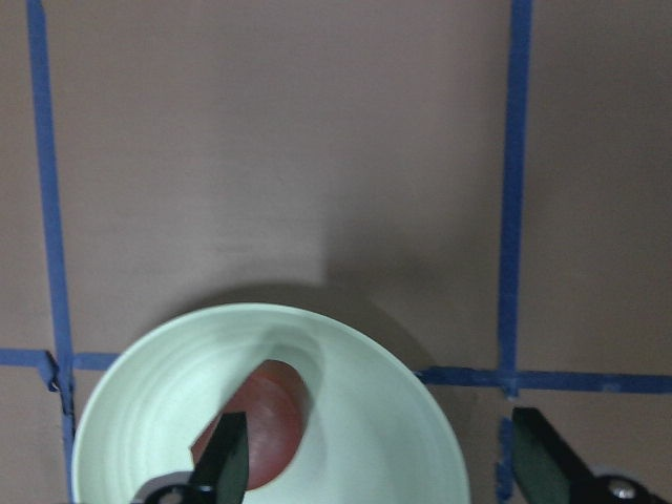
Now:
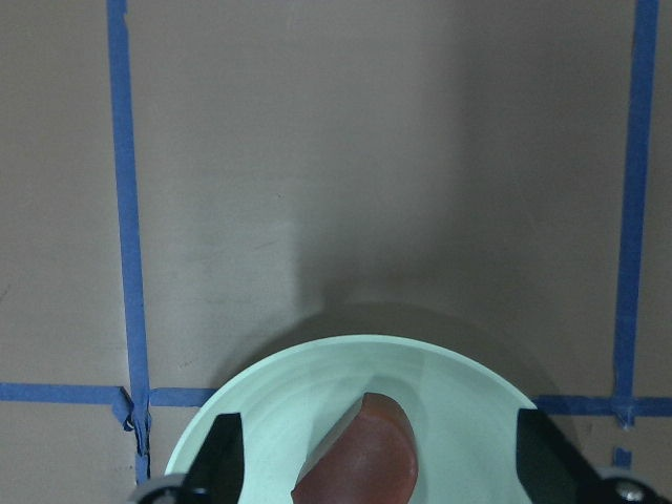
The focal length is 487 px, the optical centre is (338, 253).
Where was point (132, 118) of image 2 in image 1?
[51, 97]
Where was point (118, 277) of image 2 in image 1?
[41, 248]
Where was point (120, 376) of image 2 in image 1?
[45, 340]
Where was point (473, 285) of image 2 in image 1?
[369, 261]
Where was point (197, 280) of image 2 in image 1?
[114, 252]
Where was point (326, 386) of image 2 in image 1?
[230, 353]
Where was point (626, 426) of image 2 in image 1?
[510, 397]
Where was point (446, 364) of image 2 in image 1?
[336, 335]
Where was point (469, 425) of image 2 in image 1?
[362, 392]
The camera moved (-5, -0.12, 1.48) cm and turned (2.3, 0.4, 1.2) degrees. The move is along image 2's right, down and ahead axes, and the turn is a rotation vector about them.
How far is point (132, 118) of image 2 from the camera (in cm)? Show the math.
In image 1: (51, 97)
Lens distortion: small
Corrected for the turn = (51, 97) rotated by (-2.3, -0.4, -1.2) degrees = (47, 124)
Disparity in x = 47 - 132 = -85 px
Pixels from centre = 47 - 338 = -291 px
Depth = (focal length · move right - pixels from centre · move ahead) / disparity = (487 · (-5) - (-291) · 1.48) / (-85) = (-2435 - (-430.68)) / (-85) = -2004.32 / (-85) = 23.6 cm
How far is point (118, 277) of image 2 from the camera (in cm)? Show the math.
In image 1: (41, 248)
Lens distortion: small
Corrected for the turn = (41, 248) rotated by (-2.3, -0.4, -1.2) degrees = (36, 274)
Disparity in x = 36 - 118 = -82 px
Pixels from centre = 36 - 338 = -302 px
Depth = (focal length · move right - pixels from centre · move ahead) / disparity = (487 · (-5) - (-302) · 1.48) / (-82) = (-2435 - (-446.96)) / (-82) = -1988.04 / (-82) = 24.2 cm
